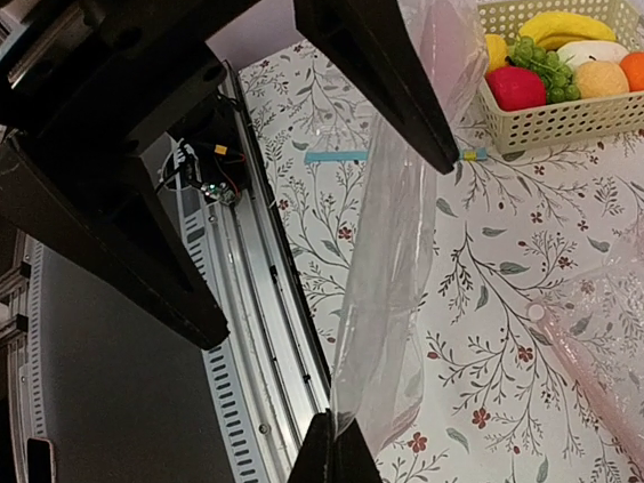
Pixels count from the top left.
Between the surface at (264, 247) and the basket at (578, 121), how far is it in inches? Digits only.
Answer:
15.7
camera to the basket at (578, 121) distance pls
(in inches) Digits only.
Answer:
14.0
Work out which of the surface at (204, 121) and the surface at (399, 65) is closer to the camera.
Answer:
surface at (399, 65)
